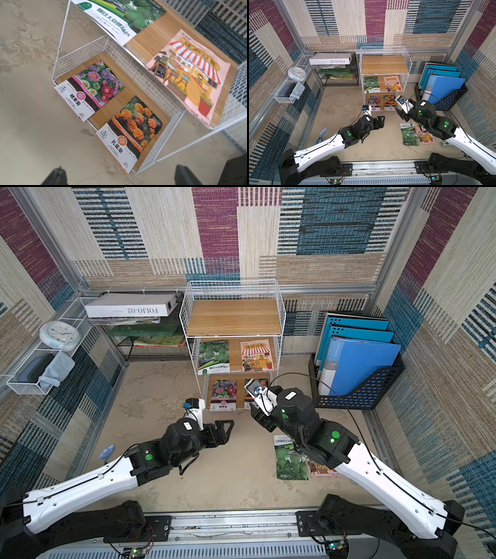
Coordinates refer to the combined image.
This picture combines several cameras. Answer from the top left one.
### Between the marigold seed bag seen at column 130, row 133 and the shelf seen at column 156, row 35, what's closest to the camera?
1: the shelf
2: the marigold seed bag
1

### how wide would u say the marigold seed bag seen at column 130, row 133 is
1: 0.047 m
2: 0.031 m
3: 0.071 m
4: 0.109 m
4

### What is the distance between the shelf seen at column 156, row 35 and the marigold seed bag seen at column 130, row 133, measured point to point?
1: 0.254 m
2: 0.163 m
1

